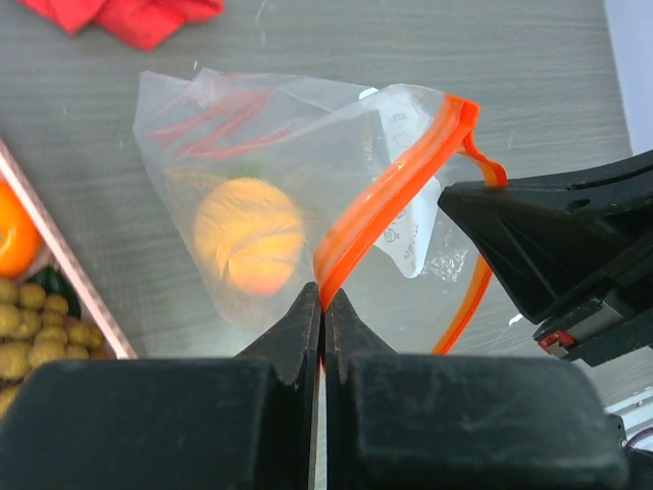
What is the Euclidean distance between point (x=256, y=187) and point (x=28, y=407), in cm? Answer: 34.7 cm
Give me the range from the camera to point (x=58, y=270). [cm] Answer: 35.2 cm
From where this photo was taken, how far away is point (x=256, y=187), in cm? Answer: 37.0 cm
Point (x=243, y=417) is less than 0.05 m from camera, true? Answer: yes
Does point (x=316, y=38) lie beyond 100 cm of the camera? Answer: no
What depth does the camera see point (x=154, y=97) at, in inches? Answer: 15.5 in
